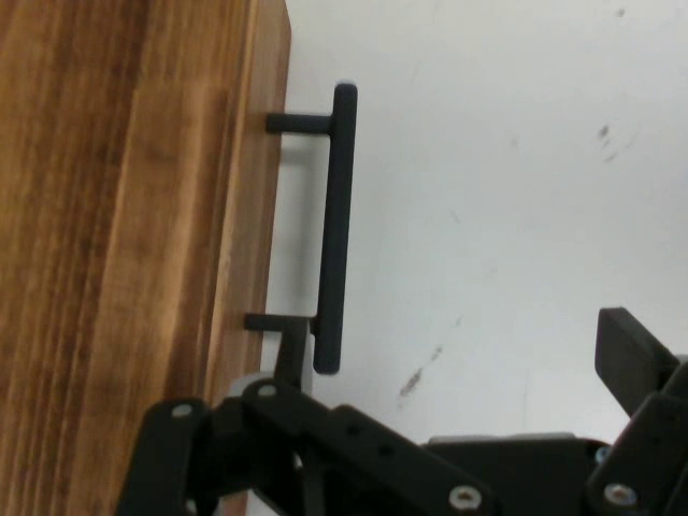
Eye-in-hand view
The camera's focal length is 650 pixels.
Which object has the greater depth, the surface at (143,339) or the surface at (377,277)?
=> The surface at (377,277).
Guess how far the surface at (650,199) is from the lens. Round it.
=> 43 centimeters.
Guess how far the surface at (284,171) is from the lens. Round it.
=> 45 centimeters.
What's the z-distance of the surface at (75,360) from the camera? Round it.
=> 29 centimeters.
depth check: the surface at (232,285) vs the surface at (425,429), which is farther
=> The surface at (425,429).
